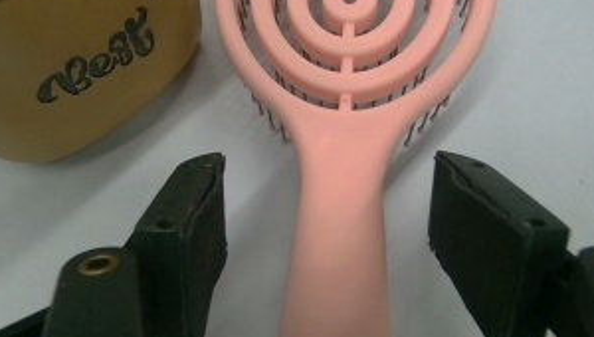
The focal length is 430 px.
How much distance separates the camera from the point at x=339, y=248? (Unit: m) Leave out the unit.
0.081

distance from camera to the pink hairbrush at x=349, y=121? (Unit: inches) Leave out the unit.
3.6

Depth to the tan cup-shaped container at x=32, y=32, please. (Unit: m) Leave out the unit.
0.088

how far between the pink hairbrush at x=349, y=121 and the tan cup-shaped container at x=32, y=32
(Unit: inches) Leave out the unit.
2.7

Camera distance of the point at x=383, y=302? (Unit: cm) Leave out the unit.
7.9

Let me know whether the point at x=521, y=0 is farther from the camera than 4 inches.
yep

